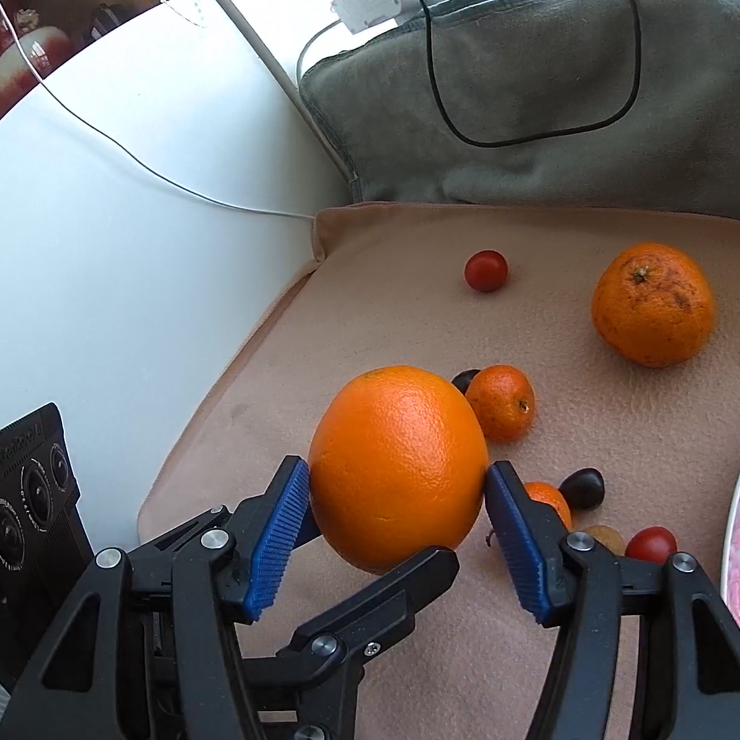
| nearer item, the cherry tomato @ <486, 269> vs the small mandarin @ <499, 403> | small mandarin |
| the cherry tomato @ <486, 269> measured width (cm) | 3.3 |
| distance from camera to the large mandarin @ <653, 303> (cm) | 15.0 |
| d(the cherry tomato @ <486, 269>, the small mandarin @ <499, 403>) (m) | 0.122 |
